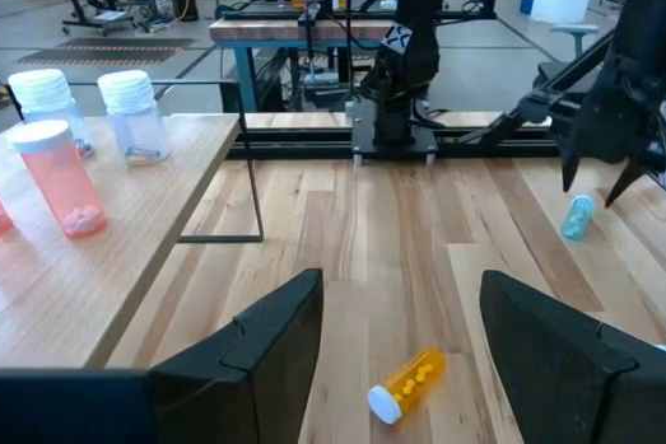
**In this photo, is the pink bottle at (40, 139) on the right or the left side of the gripper?**
left

**As pictured, are the gripper fingers to the left or the right of the white ribbed cap at (127, 92)?**
right

